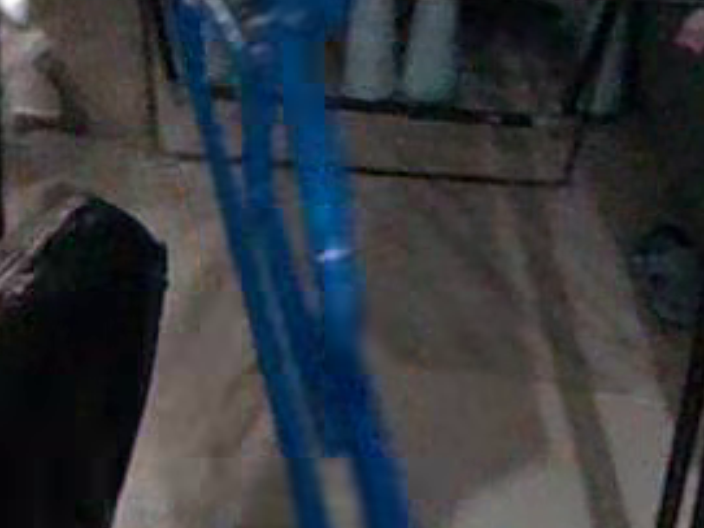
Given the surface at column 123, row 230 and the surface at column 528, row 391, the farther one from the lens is the surface at column 528, row 391.
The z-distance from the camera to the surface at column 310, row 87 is 0.137m.
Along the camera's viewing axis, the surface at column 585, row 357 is 1.080m out.
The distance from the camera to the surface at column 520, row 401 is 1.041m.
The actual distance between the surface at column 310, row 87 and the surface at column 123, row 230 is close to 0.046m.
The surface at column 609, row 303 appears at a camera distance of 1.135m.
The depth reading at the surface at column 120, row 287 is 0.092m.
